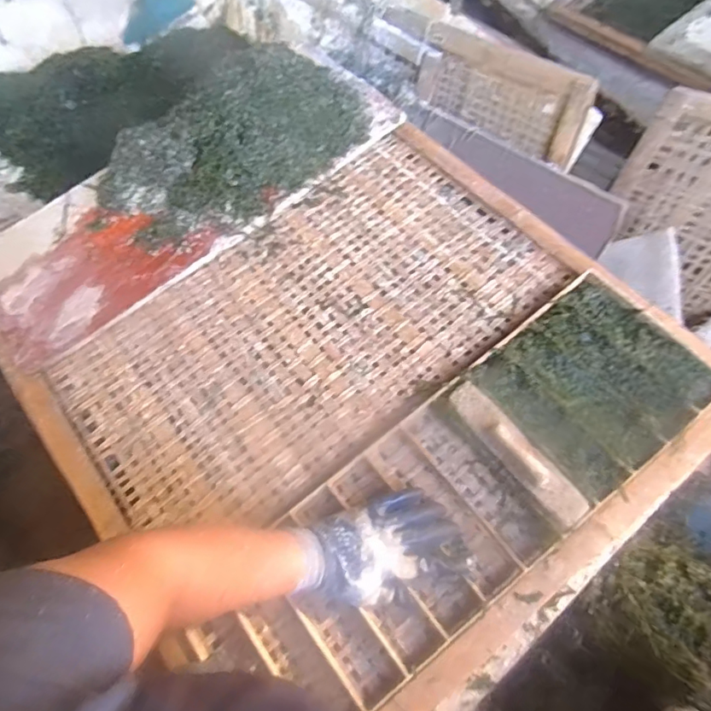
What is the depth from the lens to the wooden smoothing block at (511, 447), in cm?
62.4
